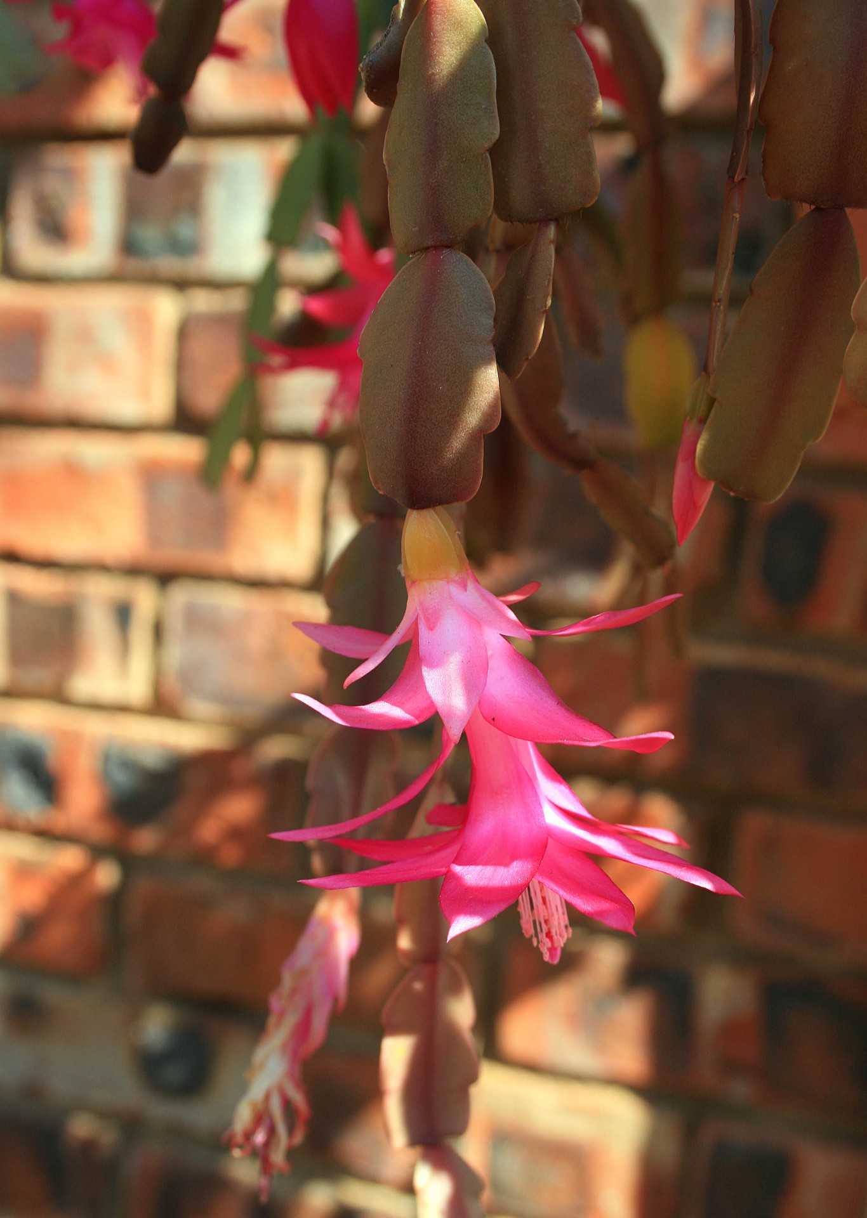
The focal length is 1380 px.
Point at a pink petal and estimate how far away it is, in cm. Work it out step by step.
Location: (493, 835)
Opposite edges: (480, 925), (508, 739)
Apparent size = sqrt((508 - 480)**2 + (925 - 739)**2) = 188 px
Physical size ~ 2.4 cm
Distance from the camera = focal length * physical size / apparent size = 1380 * 2.4 / 188 = 17.6 cm
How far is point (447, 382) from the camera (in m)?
0.171
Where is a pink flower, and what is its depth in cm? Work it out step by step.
Location: (505, 757)
Opposite edges: (406, 519), (567, 936)
Apparent size = sqrt((567 - 406)**2 + (936 - 519)**2) = 447 px
Physical size ~ 5.8 cm
Distance from the camera = focal length * physical size / apparent size = 1380 * 5.8 / 447 = 17.9 cm
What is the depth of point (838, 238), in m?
0.185
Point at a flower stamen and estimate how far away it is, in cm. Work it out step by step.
Location: (544, 920)
Opposite edges: (532, 880), (556, 962)
Apparent size = sqrt((556 - 532)**2 + (962 - 880)**2) = 85 px
Physical size ~ 1.2 cm
Distance from the camera = focal length * physical size / apparent size = 1380 * 1.2 / 85 = 19.5 cm
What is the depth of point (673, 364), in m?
0.281
